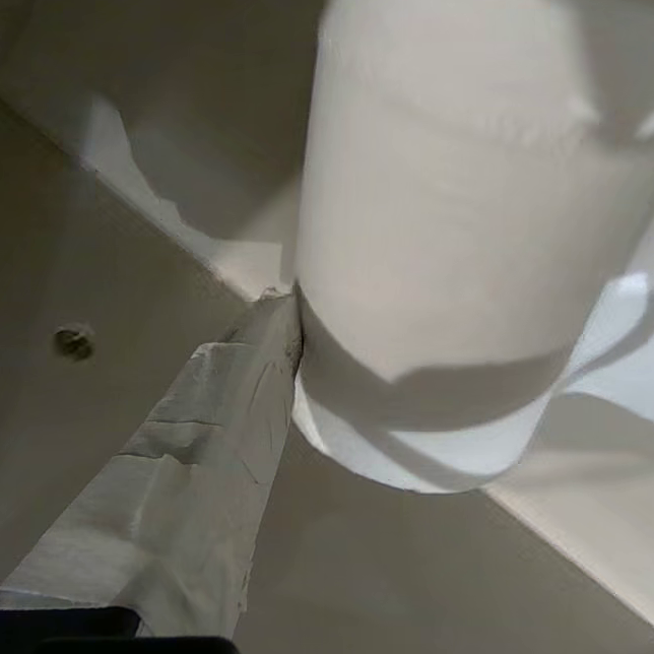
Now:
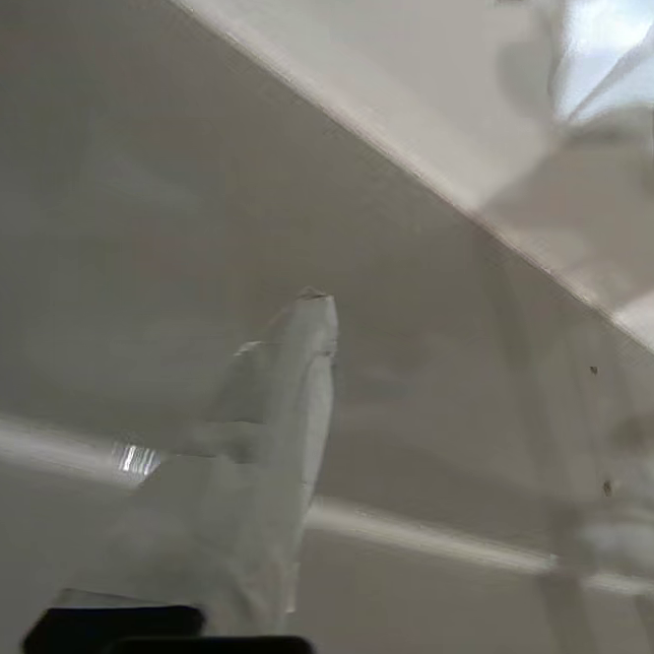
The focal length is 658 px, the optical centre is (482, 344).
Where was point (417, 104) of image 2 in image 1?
[646, 543]
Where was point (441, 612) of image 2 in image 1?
out of view
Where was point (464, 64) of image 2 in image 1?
out of view
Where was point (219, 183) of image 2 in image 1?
out of view
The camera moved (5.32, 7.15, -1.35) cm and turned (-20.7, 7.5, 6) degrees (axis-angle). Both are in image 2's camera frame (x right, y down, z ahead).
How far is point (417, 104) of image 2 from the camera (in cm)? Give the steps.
Match in image 1: (646, 543)
Lens distortion: small
Without the rotation = (646, 543) rotated by (20.7, -7.5, -6) degrees = (558, 285)
Parallax in y = 285 − 104 = 181 px
Pixels from centre = 285 − 344 = -59 px
Depth = (focal length × move down − pixels from centre × move ahead) / parallax = (658 × 7.15 − (-59) × (-1.35)) / 181 = (4704.7 − 79.65) / 181 = 4625.05 / 181 = 25.6 cm
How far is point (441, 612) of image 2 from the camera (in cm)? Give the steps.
Match in image 1: out of view, so can't triangulate
Depth by eye ≈ 22.0 cm
